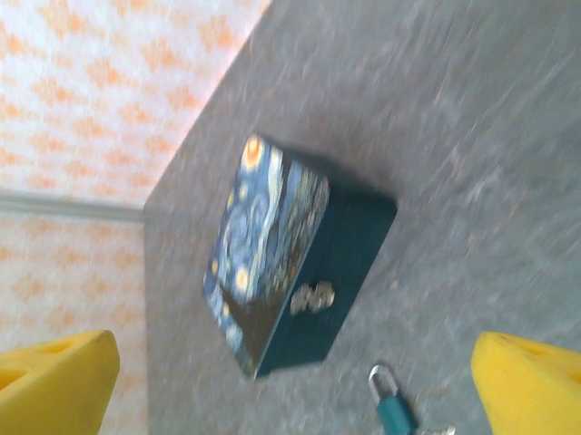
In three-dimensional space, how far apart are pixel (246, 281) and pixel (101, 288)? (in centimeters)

67.3 centimeters

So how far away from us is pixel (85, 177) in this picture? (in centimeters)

77.6 centimeters

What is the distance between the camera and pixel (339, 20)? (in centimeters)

35.2 centimeters

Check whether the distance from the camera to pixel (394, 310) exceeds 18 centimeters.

yes

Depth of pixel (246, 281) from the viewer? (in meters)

0.296 meters

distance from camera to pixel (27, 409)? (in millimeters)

64 millimeters

